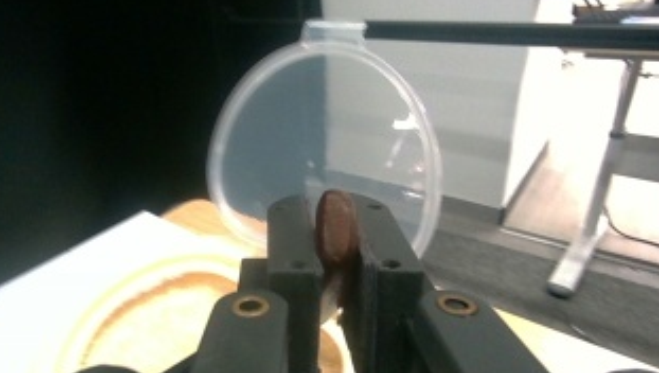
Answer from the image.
> Tell me the distance from the camera to the point @ column 153, row 325. A rough figure will do.
265mm
> Less than 2900mm between the lens and the spot at column 102, row 174?
yes
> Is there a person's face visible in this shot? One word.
No
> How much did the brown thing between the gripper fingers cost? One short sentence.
I can't tell its price from the photo.
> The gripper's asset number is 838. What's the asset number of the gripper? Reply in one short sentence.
The gripper's asset number is 838.
> What distance separates the lid @ column 323, row 134 from the camera? A rough figure will do.
275mm
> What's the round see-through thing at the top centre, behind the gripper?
a clear plastic lid
> What depth would a depth sensor at the camera report for the point @ column 337, row 227? A rough figure will do.
96mm
